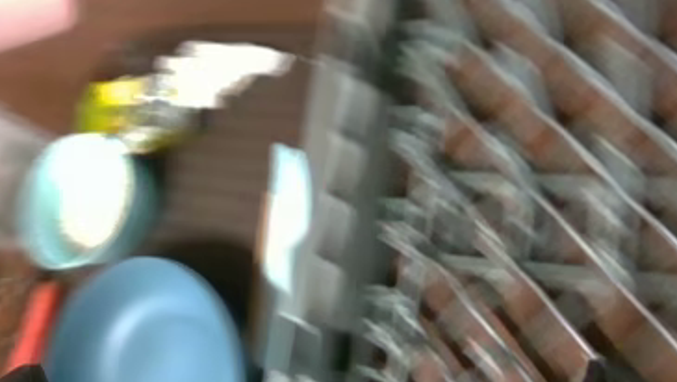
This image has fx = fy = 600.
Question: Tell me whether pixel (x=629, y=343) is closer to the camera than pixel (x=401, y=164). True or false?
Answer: true

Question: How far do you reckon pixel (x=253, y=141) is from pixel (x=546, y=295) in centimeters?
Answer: 25.9 cm

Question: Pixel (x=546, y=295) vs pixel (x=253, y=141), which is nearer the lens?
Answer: pixel (x=546, y=295)

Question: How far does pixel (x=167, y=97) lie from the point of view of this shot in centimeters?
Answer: 52.8 cm

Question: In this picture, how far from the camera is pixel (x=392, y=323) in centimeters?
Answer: 40.1 cm

